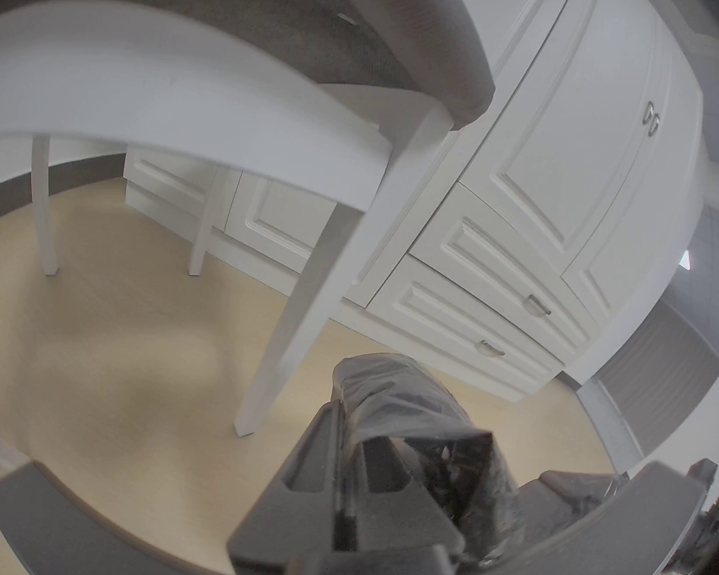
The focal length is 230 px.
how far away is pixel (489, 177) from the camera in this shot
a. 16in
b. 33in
a
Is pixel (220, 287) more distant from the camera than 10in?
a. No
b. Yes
b
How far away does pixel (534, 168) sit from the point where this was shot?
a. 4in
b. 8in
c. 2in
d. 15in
d
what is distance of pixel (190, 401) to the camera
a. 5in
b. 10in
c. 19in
b
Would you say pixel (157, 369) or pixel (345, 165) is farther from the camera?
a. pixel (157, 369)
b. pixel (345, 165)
a
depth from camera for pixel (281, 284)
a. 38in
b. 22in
b
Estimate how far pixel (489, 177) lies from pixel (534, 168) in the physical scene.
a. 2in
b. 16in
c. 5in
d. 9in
c
